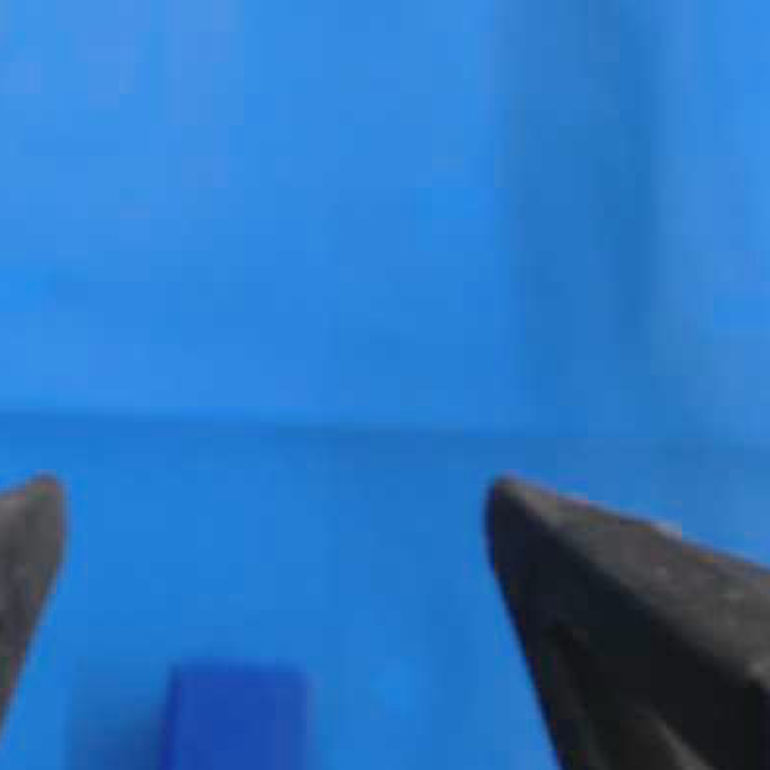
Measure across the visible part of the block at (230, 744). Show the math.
True size: about 3.5 cm
Endpoints: (165, 740), (306, 749)
Size in pixels = sqrt((306 - 165)^2 + (749 - 740)^2) = 141 px
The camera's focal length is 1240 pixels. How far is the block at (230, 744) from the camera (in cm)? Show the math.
Depth = focal length * true size / size in pixels = 1240 * 3.5 / 141 = 30.8 cm
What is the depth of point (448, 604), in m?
0.38
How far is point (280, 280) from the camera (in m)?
0.42
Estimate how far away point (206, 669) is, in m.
0.32
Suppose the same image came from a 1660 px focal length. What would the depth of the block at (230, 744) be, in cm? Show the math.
Depth = focal length * true size / size in pixels = 1660 * 3.5 / 141 = 41.2 cm
